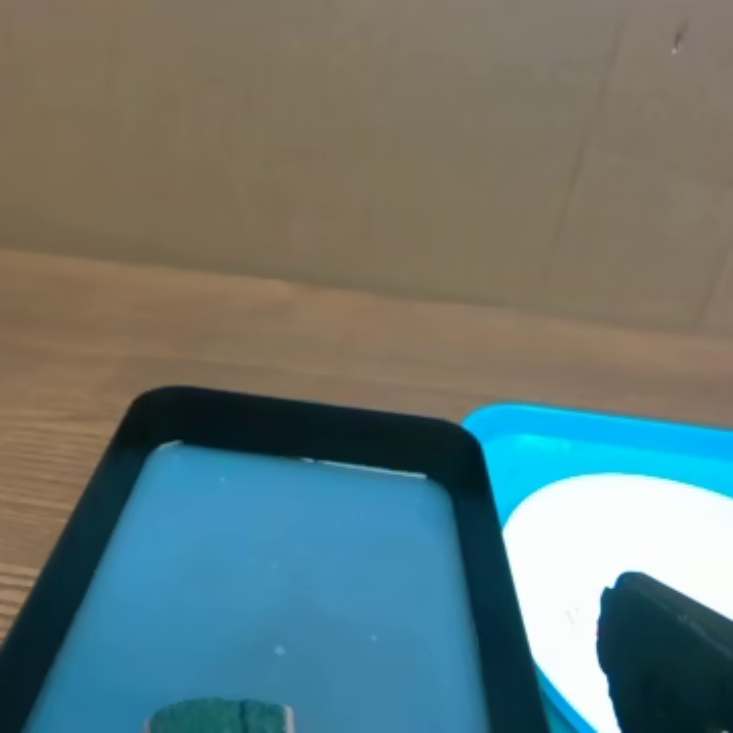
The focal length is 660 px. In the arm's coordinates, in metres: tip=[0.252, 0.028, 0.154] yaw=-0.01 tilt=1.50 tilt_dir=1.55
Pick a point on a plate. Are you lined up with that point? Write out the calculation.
Plate: at (603, 526)
Where the gripper would land if lowered straight down: below the picture
Gap right in the picture ≈ 0.181 m
Gap up in the picture ≈ 0.189 m
Picture right, in the arm's axes = (cos(yaw), sin(yaw)) = (cos(-0.01), sin(-0.01)) = (1.000, -0.010)
Picture up, in the arm's axes = (-sin(yaw), cos(yaw)) = (0.010, 1.000)
Move = gap right × picture right + gap up × picture up = 0.181 × (1.000, -0.010) + 0.189 × (0.010, 1.000) = (0.183, 0.187) m
Goal = tip + move = (0.252, 0.028) + (0.183, 0.187) = (0.435, 0.215) m
Distance to move = √(0.183² + 0.187²) = 0.262 m
Lined up (within 0.02 m)? 0.262 ≥ 0.02, so no
